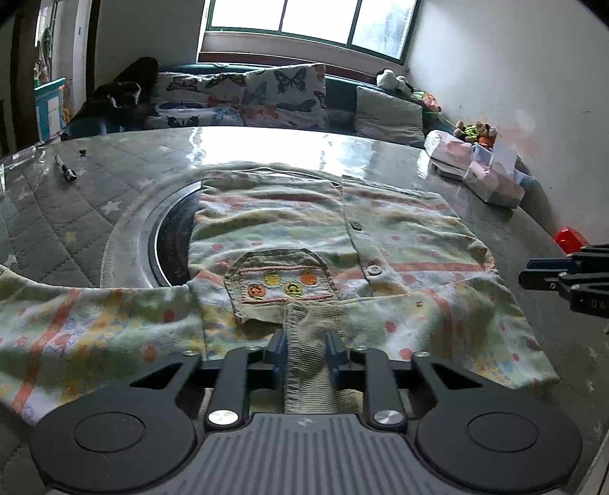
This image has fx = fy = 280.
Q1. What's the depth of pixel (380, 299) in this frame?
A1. about 0.201m

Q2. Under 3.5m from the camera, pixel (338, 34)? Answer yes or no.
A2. yes

